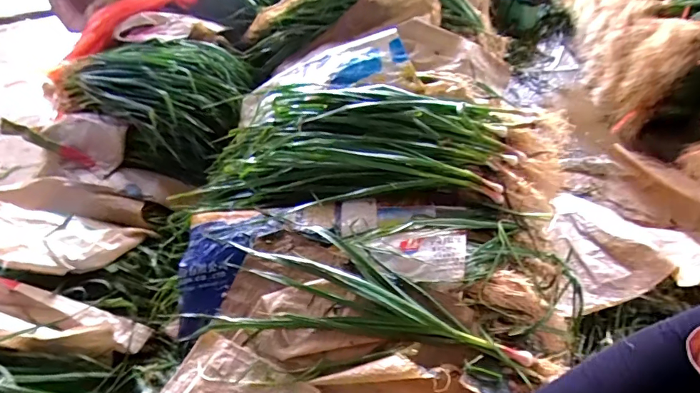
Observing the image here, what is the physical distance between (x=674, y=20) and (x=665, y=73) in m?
0.237

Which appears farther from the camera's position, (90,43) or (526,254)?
(90,43)

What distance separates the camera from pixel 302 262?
678 millimetres

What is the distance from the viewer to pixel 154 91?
1099 mm

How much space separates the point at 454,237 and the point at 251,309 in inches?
14.10

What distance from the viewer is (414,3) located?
4.317 ft

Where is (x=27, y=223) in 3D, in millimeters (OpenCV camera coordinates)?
(-755, 63, 984)

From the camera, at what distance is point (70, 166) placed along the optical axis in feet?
3.812

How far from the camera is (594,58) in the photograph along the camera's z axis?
2490 millimetres

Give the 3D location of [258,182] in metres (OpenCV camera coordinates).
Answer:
(-0.191, -0.030, 0.881)

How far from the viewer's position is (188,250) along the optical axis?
80.8 cm

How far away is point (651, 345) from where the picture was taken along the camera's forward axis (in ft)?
1.101

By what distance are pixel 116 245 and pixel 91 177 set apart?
0.283 m

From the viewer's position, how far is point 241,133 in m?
1.017

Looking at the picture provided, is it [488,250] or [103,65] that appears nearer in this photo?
[488,250]

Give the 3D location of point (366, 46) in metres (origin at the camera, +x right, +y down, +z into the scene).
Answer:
(0.043, -0.393, 1.097)

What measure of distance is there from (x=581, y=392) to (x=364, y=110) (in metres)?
0.648

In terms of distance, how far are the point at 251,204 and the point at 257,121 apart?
0.770 ft

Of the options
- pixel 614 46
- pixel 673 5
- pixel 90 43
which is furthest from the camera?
pixel 614 46

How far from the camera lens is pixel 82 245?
2.967 feet

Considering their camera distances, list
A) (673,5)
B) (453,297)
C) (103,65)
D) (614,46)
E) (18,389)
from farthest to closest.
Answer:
(614,46) > (673,5) > (103,65) > (18,389) > (453,297)

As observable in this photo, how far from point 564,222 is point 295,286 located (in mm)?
1096

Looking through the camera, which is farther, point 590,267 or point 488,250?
point 590,267
